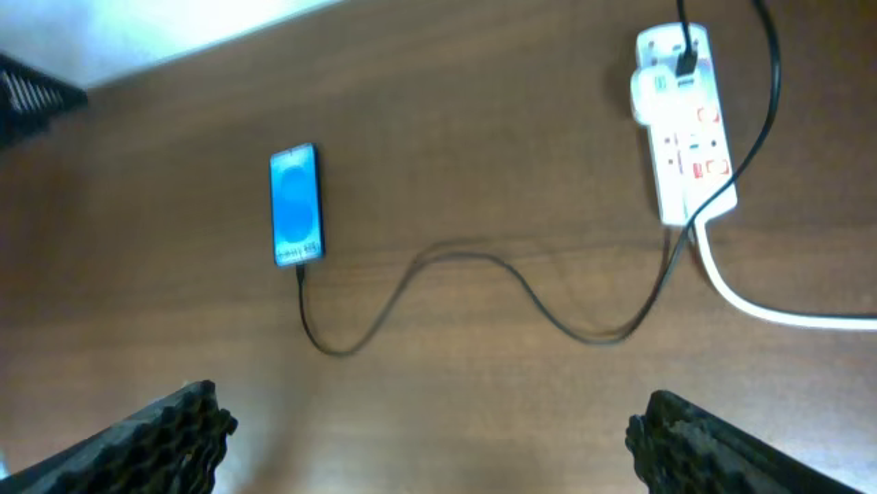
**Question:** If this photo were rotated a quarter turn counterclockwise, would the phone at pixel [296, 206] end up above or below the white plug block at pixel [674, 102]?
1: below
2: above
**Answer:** 1

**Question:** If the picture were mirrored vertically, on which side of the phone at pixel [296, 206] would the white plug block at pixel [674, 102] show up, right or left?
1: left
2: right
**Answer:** 2

